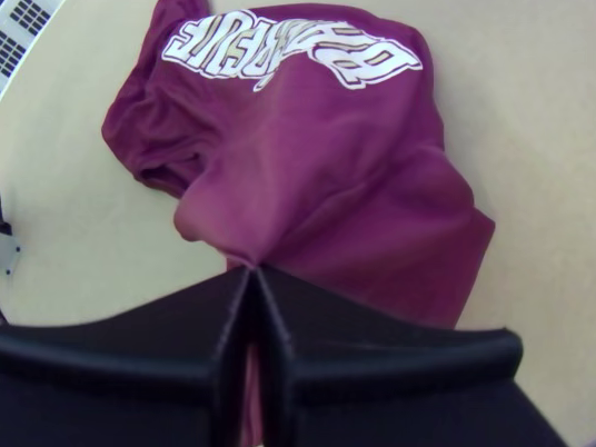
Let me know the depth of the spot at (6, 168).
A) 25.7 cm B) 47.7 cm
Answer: B) 47.7 cm
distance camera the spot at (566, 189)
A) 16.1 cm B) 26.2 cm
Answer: B) 26.2 cm
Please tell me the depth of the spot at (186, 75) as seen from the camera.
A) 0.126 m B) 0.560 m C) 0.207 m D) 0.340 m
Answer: D) 0.340 m
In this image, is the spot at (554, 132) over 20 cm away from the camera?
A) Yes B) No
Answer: A) Yes
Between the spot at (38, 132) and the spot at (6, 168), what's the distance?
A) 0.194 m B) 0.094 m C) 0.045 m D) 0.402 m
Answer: B) 0.094 m
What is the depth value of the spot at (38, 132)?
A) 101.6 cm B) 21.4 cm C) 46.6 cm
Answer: C) 46.6 cm
